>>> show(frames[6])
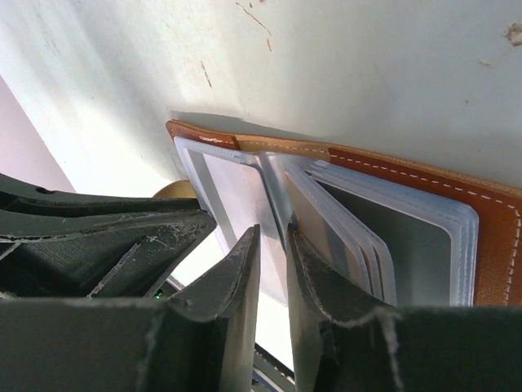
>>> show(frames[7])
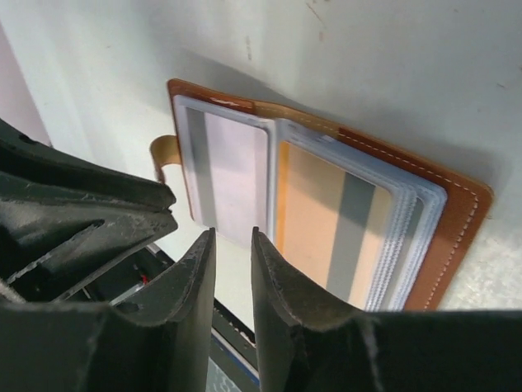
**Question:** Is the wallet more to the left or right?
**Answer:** Right.

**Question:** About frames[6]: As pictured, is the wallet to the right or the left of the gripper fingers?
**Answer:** Right.

